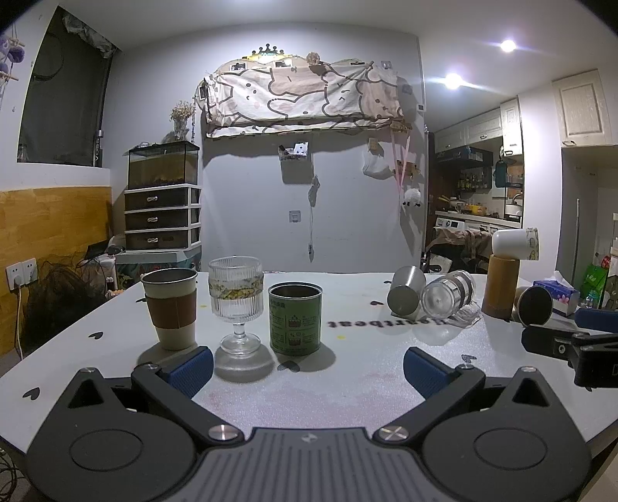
Does the photo show a white table? Return JSON.

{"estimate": true}

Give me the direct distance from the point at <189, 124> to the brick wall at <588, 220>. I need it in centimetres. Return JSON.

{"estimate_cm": null}

Give a pixel on a green tin, and its distance along the optical axis in centimetres. Return JSON.

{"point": [296, 318], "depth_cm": 35.4}

please estimate depth for the dark metal cup at <535, 306>
I need it in centimetres. Return JSON.

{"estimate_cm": 41.6}

What distance separates the point at <125, 174> from the point at <277, 426> (centimetres)? Return JSON.

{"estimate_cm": 147.9}

Point to a steel cup, then give the depth in centimetres. Return JSON.

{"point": [406, 295], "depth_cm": 48.2}

